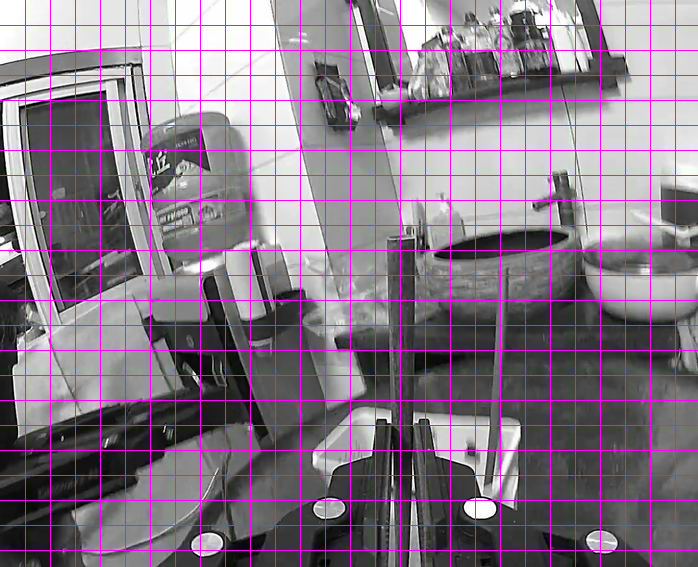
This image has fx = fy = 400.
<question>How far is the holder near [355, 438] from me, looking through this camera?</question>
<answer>About 313 mm</answer>
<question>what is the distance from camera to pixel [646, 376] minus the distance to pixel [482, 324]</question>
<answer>About -353 mm</answer>
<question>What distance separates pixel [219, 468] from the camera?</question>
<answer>About 1194 mm</answer>
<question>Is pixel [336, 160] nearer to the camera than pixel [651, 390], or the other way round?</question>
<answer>Pixel [651, 390]</answer>
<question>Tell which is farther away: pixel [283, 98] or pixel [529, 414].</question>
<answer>Pixel [283, 98]</answer>
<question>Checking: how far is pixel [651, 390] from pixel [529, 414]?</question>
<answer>About 191 mm</answer>
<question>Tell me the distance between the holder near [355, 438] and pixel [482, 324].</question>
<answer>About 576 mm</answer>
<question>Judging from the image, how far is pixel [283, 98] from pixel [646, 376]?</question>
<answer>About 995 mm</answer>
